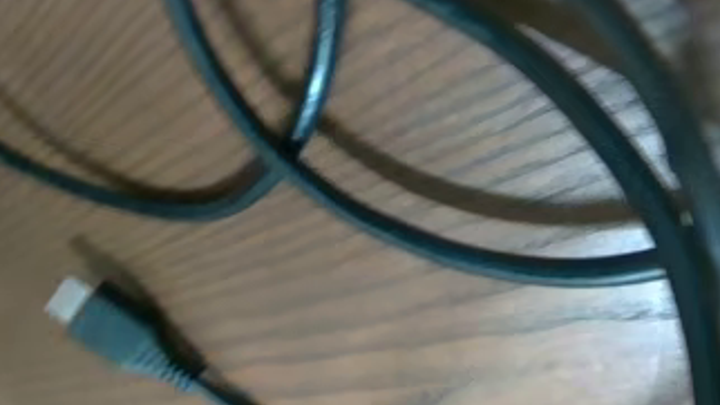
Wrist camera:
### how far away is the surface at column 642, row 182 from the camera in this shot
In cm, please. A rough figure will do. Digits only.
12

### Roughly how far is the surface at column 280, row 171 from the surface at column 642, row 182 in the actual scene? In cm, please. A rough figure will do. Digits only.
8

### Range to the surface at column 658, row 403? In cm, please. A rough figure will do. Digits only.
15

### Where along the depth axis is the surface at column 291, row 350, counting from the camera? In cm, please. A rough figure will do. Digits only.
20

